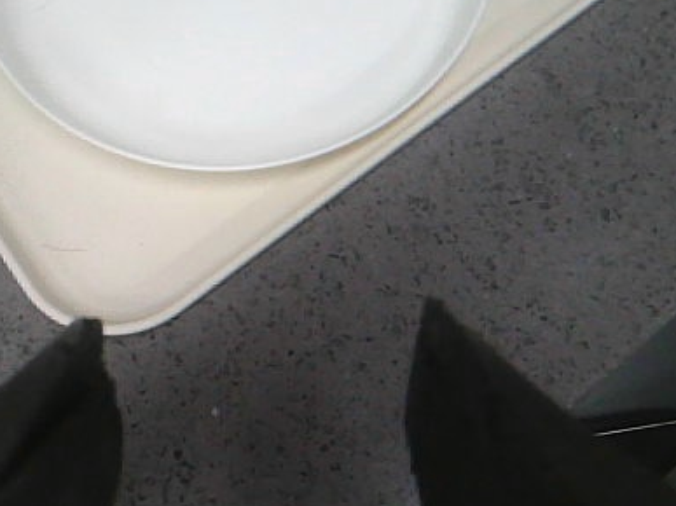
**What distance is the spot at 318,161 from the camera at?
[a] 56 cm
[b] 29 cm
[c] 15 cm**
b

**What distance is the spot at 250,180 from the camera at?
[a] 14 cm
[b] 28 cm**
b

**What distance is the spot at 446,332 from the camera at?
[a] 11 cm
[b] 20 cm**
a

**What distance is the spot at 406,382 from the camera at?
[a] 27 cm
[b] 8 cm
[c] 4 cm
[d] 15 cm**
a

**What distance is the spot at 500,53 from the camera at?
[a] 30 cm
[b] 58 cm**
a

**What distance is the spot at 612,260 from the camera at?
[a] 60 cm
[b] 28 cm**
b

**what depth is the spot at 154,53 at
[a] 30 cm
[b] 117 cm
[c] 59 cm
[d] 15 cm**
a

